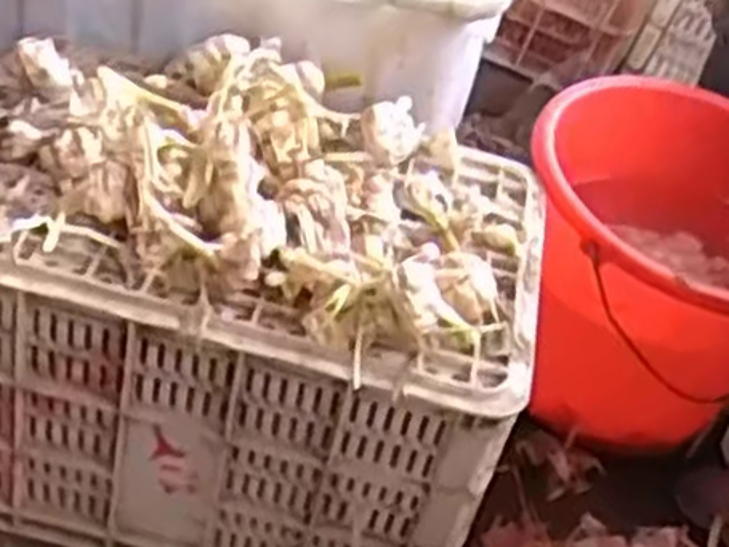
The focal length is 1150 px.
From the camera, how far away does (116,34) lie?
1.073 metres

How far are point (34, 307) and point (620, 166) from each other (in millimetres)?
663

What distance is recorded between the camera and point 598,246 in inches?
40.03

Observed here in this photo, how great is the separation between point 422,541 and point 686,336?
12.21 inches

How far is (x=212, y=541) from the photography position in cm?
98.7

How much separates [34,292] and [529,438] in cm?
55.3

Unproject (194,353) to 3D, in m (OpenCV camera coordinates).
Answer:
(-0.127, 0.060, 0.862)

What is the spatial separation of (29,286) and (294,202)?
0.691 ft

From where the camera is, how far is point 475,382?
2.808 ft

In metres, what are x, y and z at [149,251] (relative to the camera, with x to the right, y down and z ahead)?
(-0.162, -0.017, 0.870)

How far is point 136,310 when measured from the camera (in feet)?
2.754

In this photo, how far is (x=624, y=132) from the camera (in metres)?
1.228

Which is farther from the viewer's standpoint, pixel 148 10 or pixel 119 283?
pixel 148 10

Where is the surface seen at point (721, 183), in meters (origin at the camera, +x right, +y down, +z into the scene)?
(0.372, -0.093, 1.187)

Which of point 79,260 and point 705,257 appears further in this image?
point 705,257

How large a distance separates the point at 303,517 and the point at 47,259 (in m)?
0.303

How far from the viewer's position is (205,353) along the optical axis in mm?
861

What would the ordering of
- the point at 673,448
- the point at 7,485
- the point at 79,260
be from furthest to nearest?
1. the point at 673,448
2. the point at 7,485
3. the point at 79,260

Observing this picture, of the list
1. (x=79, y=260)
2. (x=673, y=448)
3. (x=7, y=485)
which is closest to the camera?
(x=79, y=260)

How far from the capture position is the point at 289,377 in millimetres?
859

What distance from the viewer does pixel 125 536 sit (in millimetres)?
995

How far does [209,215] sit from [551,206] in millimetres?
323

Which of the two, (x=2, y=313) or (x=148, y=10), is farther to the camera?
(x=148, y=10)
